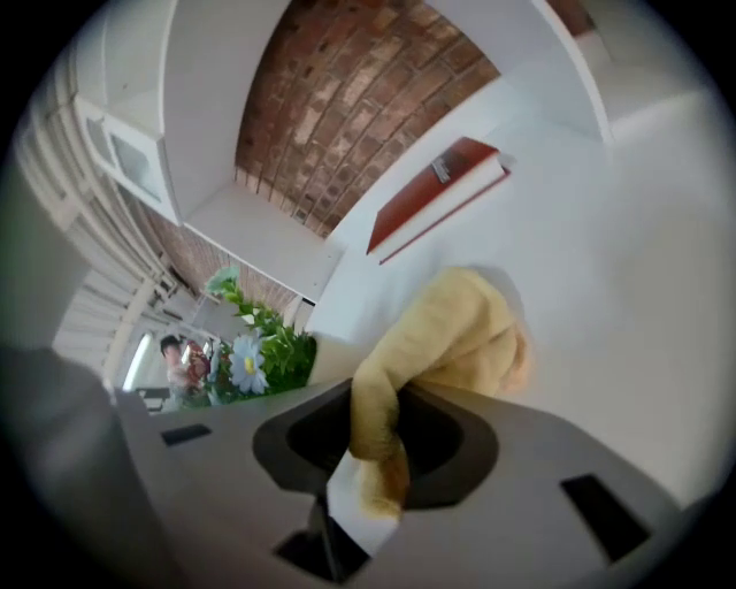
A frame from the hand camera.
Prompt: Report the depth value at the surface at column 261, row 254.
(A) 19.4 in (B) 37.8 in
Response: A

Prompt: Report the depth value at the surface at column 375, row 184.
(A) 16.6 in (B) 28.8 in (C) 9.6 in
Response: A

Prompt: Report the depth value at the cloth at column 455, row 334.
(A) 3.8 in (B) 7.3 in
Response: A

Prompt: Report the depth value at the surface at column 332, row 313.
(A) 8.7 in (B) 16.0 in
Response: B

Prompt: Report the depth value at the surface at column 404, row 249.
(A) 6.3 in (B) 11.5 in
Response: B

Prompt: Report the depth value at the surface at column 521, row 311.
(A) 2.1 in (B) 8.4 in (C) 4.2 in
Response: C

